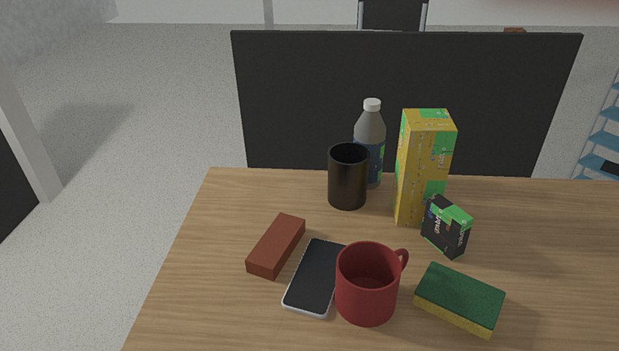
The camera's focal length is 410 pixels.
The bottle at pixel [371, 139] is at a depth of 74.9 cm.
Seen from the camera, the box at pixel [421, 161] lies at a depth of 64.9 cm.
The distance from the sponge at pixel [459, 299] to the bottle at pixel [371, 139] is 31.3 cm.
Along the camera's viewing axis, the sponge at pixel [459, 299] is 57.0 cm out.
